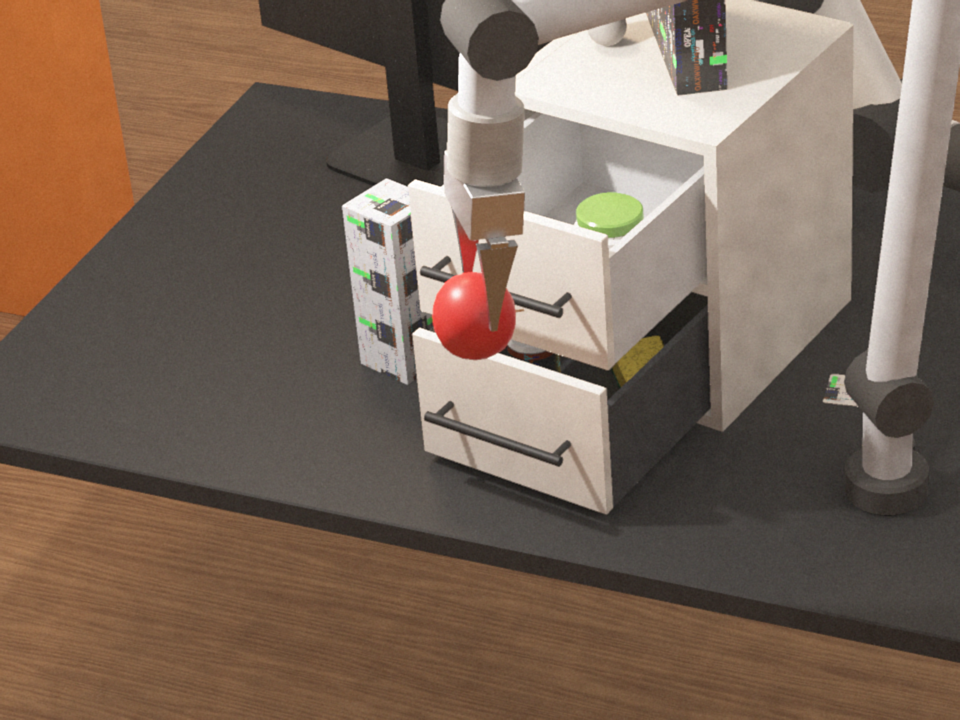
**Give an estimate of the distance between the box near column 385, row 279 and the spot at pixel column 505, row 388.**
26 cm

**Tell me the distance from the viewpoint to the box near column 385, row 279.**
279 cm

**I want to know how far the spot at pixel column 860, row 522 is from the camera.**
260 cm

**What's the camera's distance to the spot at pixel column 505, row 388?**
261 cm

**Judge whether the spot at pixel column 411, row 447 lies more than 110 cm away from the camera.**
Yes

**Work out how far the spot at pixel column 538, row 371 is from the spot at pixel column 184, row 599.**
126 cm

**I'm trying to tell which is farther from the camera, the spot at pixel column 184, row 599 or the spot at pixel column 711, row 490.**
The spot at pixel column 184, row 599

**depth from camera for the spot at pixel column 538, row 371**
257 cm

